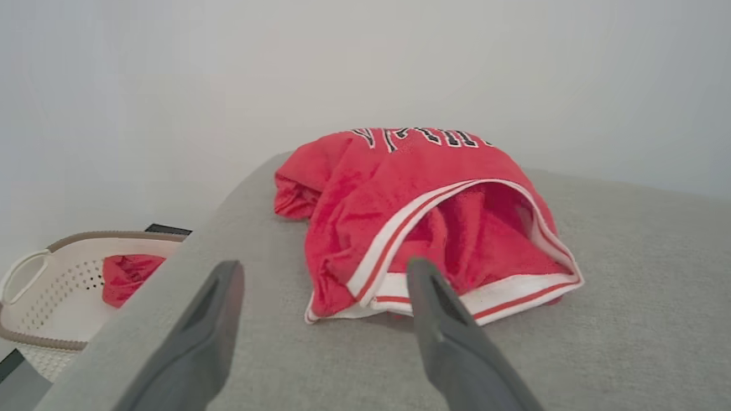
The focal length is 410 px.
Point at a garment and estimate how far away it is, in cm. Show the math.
Position in the image: (425, 223)
Edge pixels: (308, 225), (556, 225)
Apparent size = 556 - 308 = 248 px
Real size ~ 16.6 cm
Distance from the camera = focal length * real size / apparent size = 410 * 16.6 / 248 = 27.4 cm
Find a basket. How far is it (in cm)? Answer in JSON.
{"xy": [56, 289], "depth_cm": 71.6}
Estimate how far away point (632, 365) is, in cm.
23.3
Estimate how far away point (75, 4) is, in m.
0.69
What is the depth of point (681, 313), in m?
0.26
